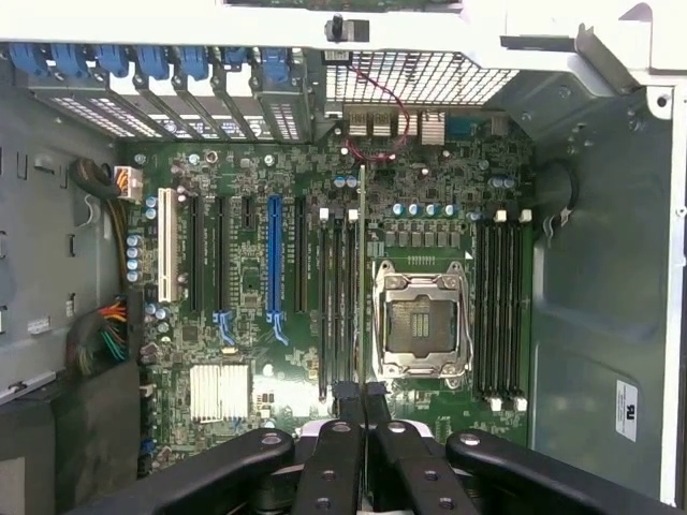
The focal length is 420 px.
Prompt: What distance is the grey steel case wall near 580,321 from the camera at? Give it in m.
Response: 0.279 metres.

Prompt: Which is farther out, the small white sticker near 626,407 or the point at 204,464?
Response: The small white sticker near 626,407.

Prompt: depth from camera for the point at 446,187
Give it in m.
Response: 0.337 metres.

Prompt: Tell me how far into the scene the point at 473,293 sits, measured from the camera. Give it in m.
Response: 0.339 metres.

